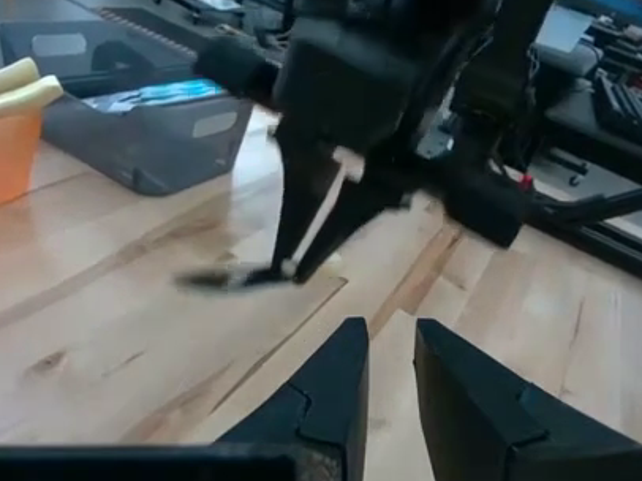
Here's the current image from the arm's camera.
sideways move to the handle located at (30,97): Left 0.223 m
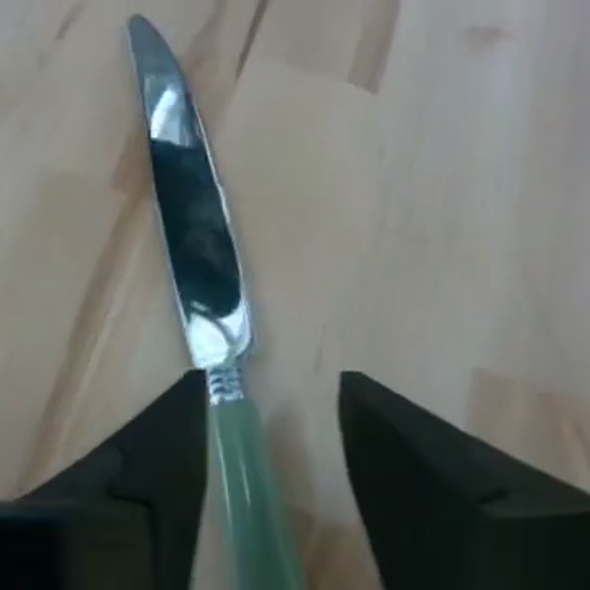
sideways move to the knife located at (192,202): Left 0.020 m
